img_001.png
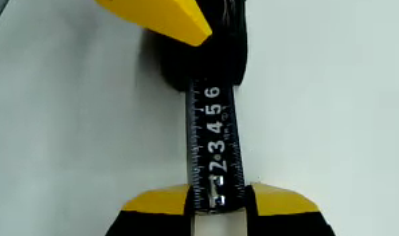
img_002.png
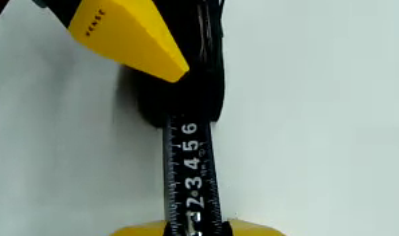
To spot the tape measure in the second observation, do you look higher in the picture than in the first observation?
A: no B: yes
A
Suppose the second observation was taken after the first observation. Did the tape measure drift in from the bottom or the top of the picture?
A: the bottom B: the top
B
